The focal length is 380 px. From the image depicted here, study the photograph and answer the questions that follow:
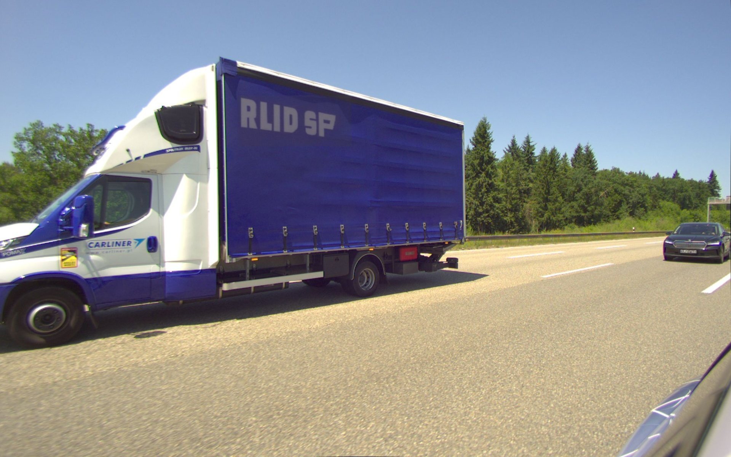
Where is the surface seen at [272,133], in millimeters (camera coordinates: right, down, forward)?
(-1444, -1425, 6148)

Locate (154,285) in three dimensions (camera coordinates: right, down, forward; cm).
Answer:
(-289, 82, 528)

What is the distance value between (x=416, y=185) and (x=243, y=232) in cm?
411

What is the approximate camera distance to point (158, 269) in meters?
5.37

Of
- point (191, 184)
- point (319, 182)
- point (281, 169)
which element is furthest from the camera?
point (319, 182)

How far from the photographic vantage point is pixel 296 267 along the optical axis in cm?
740

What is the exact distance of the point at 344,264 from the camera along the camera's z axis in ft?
23.8

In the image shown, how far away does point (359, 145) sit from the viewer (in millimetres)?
7451

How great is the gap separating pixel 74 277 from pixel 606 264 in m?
15.8

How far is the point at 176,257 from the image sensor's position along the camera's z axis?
554cm

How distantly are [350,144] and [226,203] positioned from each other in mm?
2604

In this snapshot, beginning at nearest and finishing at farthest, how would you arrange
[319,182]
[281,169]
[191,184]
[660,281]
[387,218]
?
1. [191,184]
2. [281,169]
3. [319,182]
4. [387,218]
5. [660,281]

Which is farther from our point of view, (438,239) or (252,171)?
(438,239)

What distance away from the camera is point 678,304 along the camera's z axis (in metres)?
7.03

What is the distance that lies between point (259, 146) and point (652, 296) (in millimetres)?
8277

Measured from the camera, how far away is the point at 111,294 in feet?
16.5

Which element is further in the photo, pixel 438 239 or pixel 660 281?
pixel 660 281

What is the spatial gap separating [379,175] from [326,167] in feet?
4.38

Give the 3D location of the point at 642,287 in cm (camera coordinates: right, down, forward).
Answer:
(668, 144, 896)

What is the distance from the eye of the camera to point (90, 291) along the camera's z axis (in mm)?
4898

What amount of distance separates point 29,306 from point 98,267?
878 mm

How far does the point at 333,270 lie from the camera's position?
752 centimetres

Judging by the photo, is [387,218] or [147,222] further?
[387,218]
